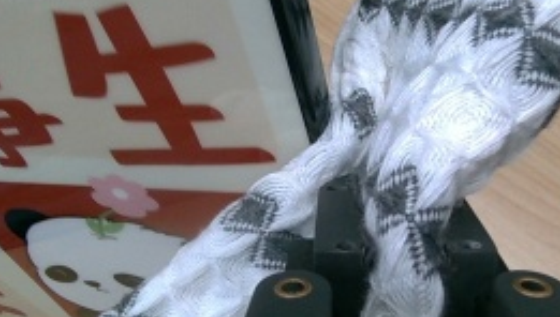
(1) Which is closer to where the photo was taken from, the cloth located at x=462, y=52 or the surface at x=71, y=315?
A. the cloth located at x=462, y=52 B. the surface at x=71, y=315
Solution: A
(2) What depth would a depth sensor at the camera report for the surface at x=477, y=9?
A. 0.042 m B. 0.164 m C. 0.083 m
Solution: C
(3) What is the direct line distance between the cloth located at x=462, y=52 and the surface at x=67, y=191?
A. 0.231 m B. 0.127 m
Solution: B
(4) Checking: how far is the surface at x=492, y=266 from my camera right now?
A. 0.020 m B. 0.073 m C. 0.038 m D. 0.139 m
Solution: B
(5) camera to the surface at x=67, y=191 longer than camera to the surface at x=168, y=155?
A. No B. Yes
Solution: B
(6) Estimate depth: the surface at x=76, y=281.
A. 0.112 m B. 0.207 m
Solution: B
(7) Find the distance between the surface at x=541, y=28 and the camera.
A. 0.076 m B. 0.038 m
Solution: A
(8) how far away is the surface at x=541, y=28 from the surface at x=71, y=315
A. 0.240 m B. 0.130 m
Solution: A
